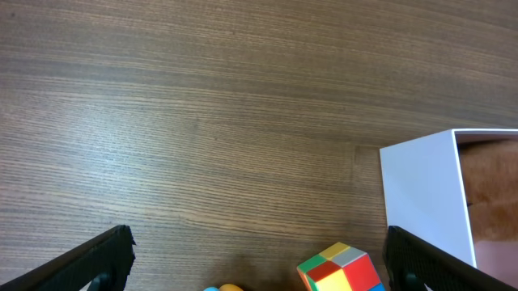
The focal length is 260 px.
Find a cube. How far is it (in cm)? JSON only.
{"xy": [338, 270], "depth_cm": 20.2}
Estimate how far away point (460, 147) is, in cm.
23.6
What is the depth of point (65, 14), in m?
0.261
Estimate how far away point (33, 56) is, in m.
0.249
